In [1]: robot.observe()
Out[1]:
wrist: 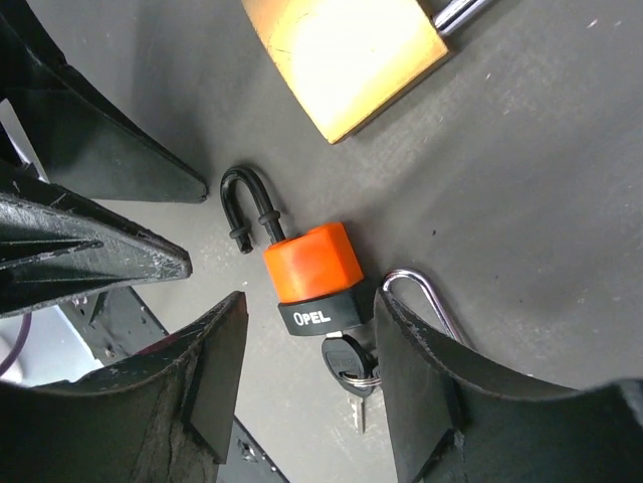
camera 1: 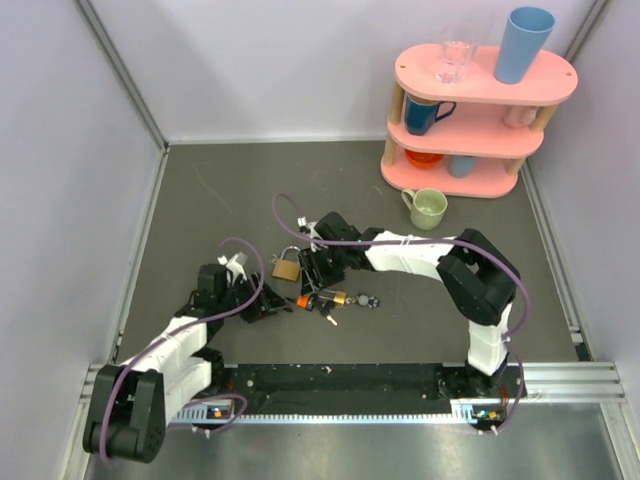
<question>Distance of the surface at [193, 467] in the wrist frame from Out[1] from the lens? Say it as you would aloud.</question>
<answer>Eighty millimetres.</answer>
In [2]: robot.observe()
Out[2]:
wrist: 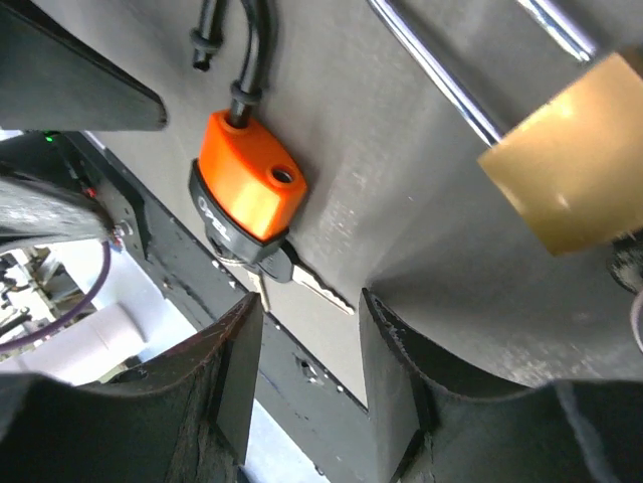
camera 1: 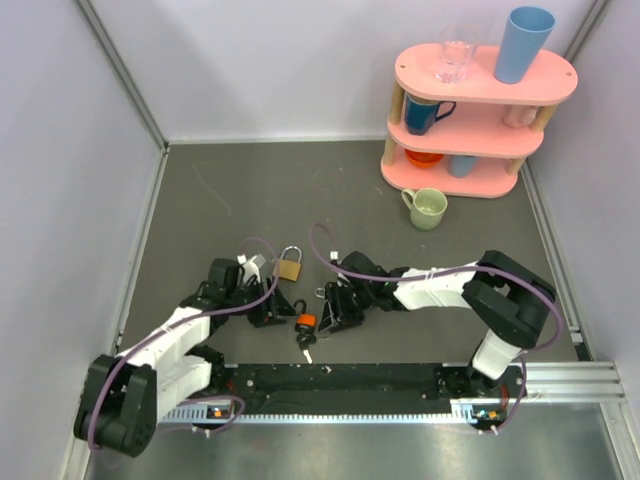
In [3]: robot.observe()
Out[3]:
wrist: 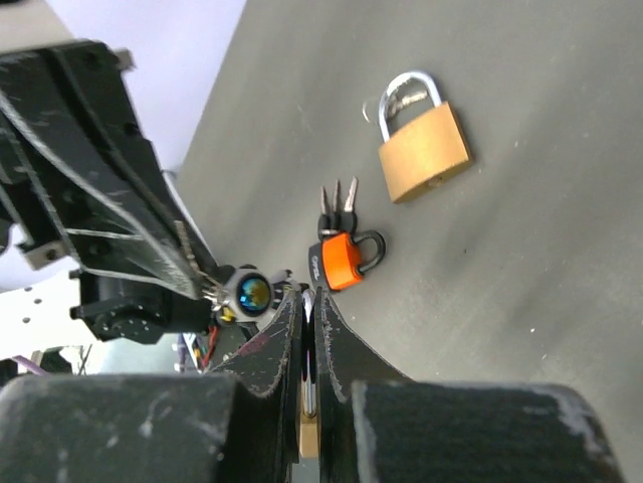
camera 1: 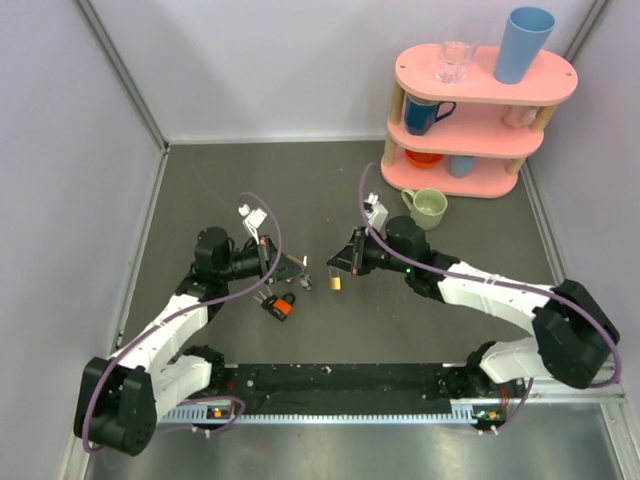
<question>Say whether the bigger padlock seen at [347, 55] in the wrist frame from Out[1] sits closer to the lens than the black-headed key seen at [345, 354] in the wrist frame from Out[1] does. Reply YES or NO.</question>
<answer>YES.</answer>
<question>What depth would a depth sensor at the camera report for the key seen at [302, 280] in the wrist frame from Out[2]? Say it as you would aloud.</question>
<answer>One hundred seventy-seven millimetres.</answer>
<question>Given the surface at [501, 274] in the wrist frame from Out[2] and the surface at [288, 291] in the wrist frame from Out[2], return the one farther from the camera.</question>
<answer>The surface at [288, 291] in the wrist frame from Out[2].</answer>
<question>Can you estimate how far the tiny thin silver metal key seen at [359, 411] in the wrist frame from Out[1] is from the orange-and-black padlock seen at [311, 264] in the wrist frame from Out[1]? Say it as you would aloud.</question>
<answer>Ninety-three millimetres.</answer>
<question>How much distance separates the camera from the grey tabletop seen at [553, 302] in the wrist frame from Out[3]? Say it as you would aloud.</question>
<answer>Two hundred twenty-eight millimetres.</answer>
